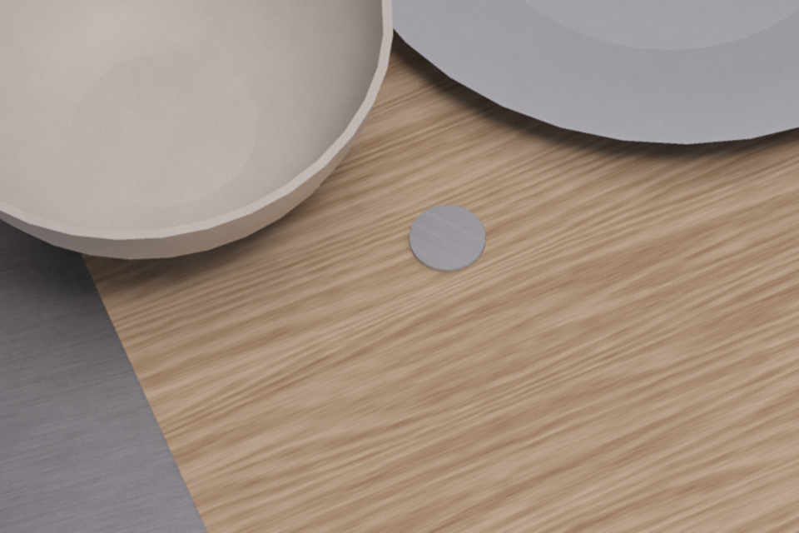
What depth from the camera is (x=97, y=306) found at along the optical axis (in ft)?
2.349

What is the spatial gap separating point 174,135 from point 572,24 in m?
0.142

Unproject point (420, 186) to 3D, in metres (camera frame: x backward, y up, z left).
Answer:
(-0.737, 0.027, -0.007)

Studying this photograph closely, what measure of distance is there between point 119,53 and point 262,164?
6.9 cm

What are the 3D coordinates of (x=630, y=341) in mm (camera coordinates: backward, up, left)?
(-705, -24, -73)

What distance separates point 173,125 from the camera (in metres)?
0.746

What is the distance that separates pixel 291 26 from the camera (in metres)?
0.751

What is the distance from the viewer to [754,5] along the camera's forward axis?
2.516ft

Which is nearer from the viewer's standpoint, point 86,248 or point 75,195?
point 86,248

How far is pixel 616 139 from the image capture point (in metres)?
0.744

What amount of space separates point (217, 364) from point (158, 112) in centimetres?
9.8

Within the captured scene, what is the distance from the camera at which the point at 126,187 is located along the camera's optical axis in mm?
734

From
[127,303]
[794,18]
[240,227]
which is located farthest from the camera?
[794,18]

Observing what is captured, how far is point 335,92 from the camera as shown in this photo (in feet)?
2.394

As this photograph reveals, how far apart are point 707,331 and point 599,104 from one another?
0.085 meters

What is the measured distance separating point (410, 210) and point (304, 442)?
9.1cm

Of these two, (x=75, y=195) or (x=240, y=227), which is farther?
(x=75, y=195)

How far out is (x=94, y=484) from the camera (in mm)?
684

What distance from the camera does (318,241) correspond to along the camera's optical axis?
28.60 inches

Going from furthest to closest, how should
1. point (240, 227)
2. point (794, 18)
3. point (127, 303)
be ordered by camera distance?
point (794, 18), point (127, 303), point (240, 227)

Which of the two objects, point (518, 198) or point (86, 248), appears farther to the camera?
point (518, 198)

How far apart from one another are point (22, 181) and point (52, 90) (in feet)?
0.142

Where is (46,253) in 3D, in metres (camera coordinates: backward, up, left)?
(-0.727, 0.004, 0.116)
